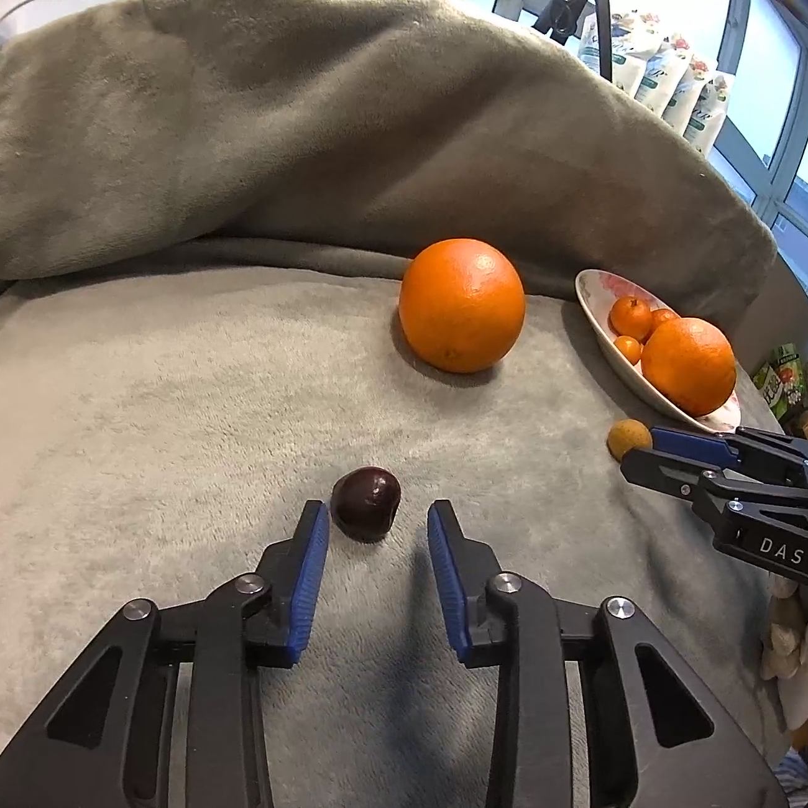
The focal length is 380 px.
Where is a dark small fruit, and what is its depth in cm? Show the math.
Pixel: (367, 495)
Endpoints: (352, 538), (376, 467)
Size in pixels = sqrt((376 - 352)^2 + (538 - 467)^2) = 75 px
Actual size ≈ 2.6 cm
Distance = focal length * actual size / size in pixels = 380 * 2.6 / 75 = 13.2 cm
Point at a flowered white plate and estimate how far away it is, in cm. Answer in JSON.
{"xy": [598, 287], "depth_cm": 26.9}
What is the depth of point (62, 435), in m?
0.119
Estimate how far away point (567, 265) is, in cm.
27.1
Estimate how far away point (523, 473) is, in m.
0.159
